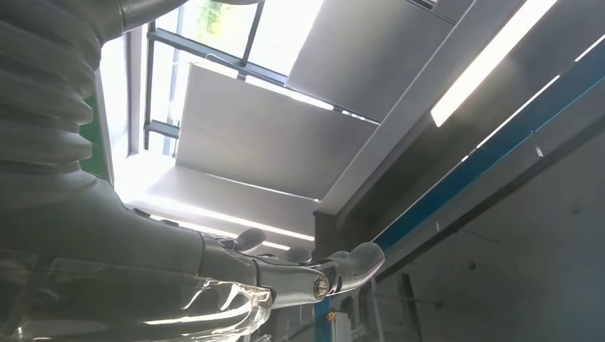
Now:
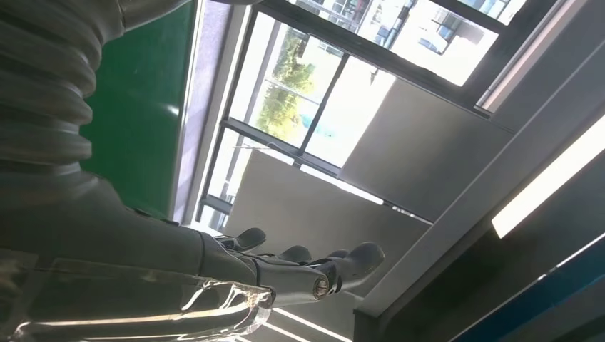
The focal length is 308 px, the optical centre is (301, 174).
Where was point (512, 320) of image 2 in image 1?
[444, 195]
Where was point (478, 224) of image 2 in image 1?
[420, 119]
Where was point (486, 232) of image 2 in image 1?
[428, 125]
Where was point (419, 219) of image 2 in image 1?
[368, 120]
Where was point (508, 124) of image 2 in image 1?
[449, 14]
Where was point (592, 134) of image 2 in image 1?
[521, 15]
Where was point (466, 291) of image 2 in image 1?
[410, 180]
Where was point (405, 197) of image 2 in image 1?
[352, 100]
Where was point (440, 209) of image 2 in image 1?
[386, 108]
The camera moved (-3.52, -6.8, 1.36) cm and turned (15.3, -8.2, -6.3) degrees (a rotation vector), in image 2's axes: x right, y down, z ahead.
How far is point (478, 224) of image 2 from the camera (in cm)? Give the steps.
In image 1: (420, 119)
Lens distortion: small
Corrected for the turn = (420, 119) rotated by (-15.3, 8.2, 6.3) degrees = (474, 218)
Shift in y = 218 - 224 = -6 px, too small to triangulate
Depth by eye: about 316.7 cm
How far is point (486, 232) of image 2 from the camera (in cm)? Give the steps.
In image 1: (428, 125)
Lens distortion: small
Corrected for the turn = (428, 125) rotated by (-15.3, 8.2, 6.3) degrees = (484, 225)
Shift in y = 225 - 232 = -7 px, too small to triangulate
Depth by eye: about 305.5 cm
